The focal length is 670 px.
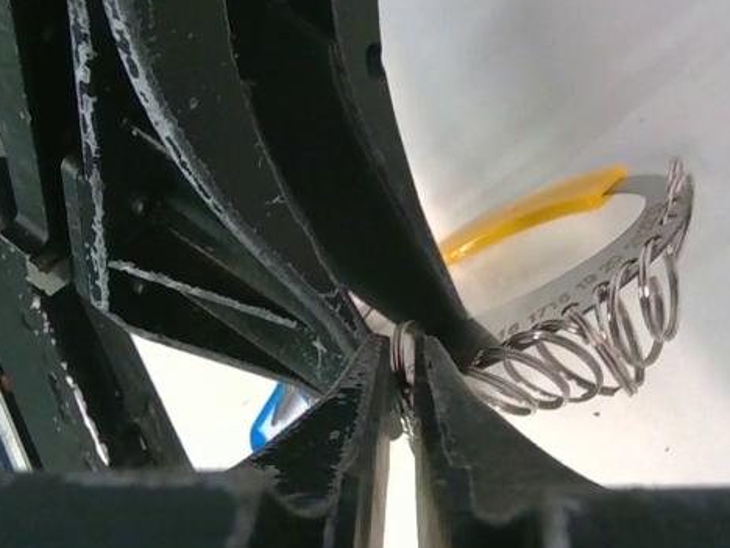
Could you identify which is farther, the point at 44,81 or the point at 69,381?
the point at 69,381

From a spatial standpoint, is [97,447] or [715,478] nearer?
[715,478]

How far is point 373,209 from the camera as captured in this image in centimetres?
16.2

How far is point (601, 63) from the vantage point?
224 mm

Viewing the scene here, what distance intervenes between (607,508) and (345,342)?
0.387 feet

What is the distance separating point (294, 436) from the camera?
0.091 m

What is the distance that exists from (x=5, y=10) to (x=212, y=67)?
35 millimetres

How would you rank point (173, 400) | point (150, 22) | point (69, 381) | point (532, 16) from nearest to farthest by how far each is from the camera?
1. point (150, 22)
2. point (532, 16)
3. point (173, 400)
4. point (69, 381)

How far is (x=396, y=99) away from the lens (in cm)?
25.8

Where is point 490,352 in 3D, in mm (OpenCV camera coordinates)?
(29, 18, 153)

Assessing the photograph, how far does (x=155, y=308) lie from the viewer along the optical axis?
6.65 inches

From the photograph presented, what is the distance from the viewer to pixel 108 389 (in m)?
0.329

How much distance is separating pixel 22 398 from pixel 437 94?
0.254 metres

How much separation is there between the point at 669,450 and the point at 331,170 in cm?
14.4

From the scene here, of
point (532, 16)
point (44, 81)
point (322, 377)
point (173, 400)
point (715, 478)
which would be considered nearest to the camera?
point (44, 81)

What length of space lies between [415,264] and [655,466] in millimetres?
115

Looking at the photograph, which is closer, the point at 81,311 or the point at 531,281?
the point at 531,281

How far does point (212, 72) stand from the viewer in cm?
11.9

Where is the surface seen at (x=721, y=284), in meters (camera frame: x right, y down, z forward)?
(0.114, 0.003, 0.206)

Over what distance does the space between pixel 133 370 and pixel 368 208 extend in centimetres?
20.6

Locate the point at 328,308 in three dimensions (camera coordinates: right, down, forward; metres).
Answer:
(-0.008, 0.007, 0.144)

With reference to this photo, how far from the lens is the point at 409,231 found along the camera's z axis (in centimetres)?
16.2

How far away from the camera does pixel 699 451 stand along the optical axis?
20.7cm
